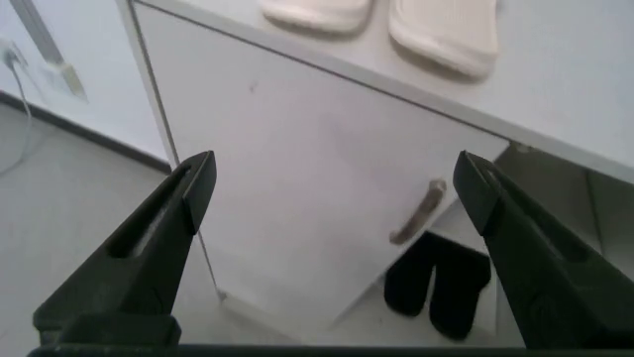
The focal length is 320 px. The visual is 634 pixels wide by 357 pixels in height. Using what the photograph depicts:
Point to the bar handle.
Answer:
(416, 212)

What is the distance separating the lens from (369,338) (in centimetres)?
67.4
